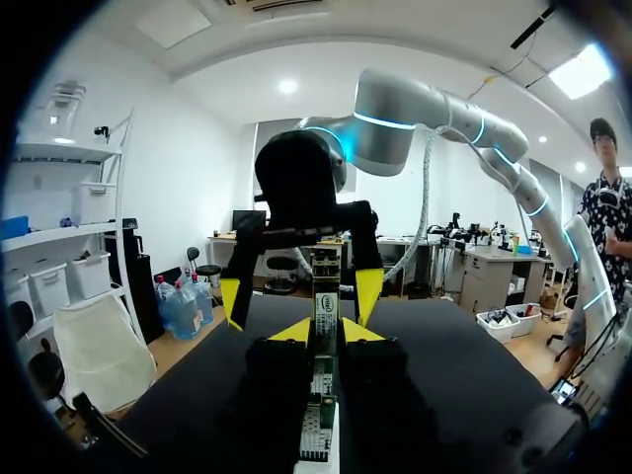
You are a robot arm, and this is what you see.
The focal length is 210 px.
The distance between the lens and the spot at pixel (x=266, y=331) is 44.5 centimeters.
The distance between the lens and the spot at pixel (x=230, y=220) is 310.5 centimeters.
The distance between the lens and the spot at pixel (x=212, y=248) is 262.3 centimeters.
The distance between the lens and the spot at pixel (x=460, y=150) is 249.7 centimeters.
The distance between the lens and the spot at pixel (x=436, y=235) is 240.4 centimeters.
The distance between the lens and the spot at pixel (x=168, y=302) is 132.6 centimeters.
